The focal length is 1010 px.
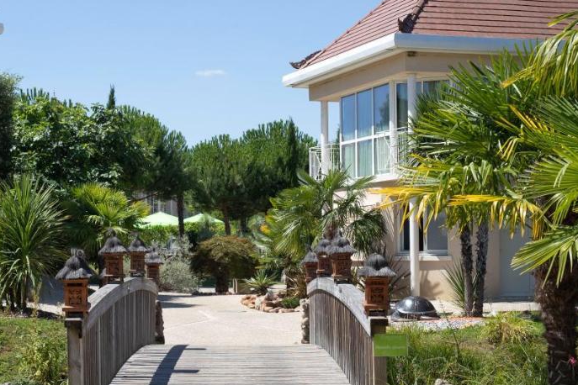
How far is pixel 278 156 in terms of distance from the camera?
4485 cm

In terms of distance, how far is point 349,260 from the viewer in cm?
1387

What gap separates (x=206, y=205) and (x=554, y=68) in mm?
37383

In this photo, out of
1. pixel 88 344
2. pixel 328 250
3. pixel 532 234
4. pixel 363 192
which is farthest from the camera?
pixel 363 192

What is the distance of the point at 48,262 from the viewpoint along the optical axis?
16407 mm

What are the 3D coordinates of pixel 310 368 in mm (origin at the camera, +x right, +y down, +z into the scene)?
(284, 2337, 13492)

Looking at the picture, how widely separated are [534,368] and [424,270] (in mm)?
12668

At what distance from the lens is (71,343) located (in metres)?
10.3

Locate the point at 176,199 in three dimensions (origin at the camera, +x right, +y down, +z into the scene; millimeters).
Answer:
(-5007, 319, 44641)

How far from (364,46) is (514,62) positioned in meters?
13.4

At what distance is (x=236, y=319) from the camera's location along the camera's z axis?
22606mm

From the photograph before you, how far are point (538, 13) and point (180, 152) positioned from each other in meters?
22.3

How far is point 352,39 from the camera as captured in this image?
25.9 meters

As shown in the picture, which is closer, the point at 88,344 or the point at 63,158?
the point at 88,344

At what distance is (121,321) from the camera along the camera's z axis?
44.2ft

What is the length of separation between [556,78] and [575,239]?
1.50 m

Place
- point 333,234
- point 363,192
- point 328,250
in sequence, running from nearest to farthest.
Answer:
point 328,250
point 333,234
point 363,192

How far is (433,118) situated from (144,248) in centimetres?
692

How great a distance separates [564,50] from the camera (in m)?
8.18

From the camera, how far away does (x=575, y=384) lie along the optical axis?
988 centimetres

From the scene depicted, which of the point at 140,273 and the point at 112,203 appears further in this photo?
the point at 112,203

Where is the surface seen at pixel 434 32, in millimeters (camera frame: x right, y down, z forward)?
(3261, -3613, 23108)

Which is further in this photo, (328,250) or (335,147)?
(335,147)
